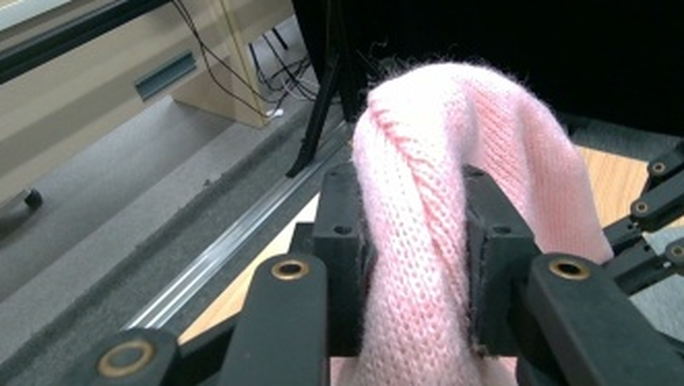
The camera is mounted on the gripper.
Distance of the pink knit at column 426, row 236 from the lens (cm)?
Answer:
8.5
Less than 4 centimeters from the camera: is that where the surface at column 509, row 345 is?
Answer:
No
Identify the one closer to the camera: the surface at column 52, row 145 or the surface at column 410, row 118.
Answer:
surface at column 410, row 118
the surface at column 459, row 13 further from lens than the surface at column 46, row 95
Answer:
Yes
Depth reading at the surface at column 189, row 223 (cm)?
Answer:
140.5
What's the depth to the surface at column 271, row 77 (cm)?
Answer:
197.8
